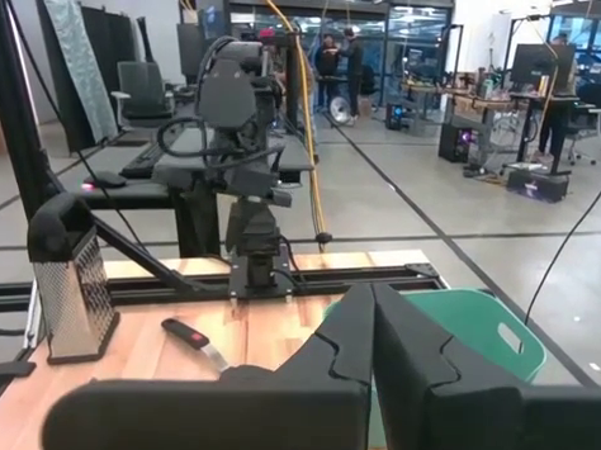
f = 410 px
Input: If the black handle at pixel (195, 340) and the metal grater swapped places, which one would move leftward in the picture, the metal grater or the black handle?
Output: the black handle
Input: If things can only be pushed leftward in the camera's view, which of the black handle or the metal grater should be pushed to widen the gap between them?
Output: the metal grater
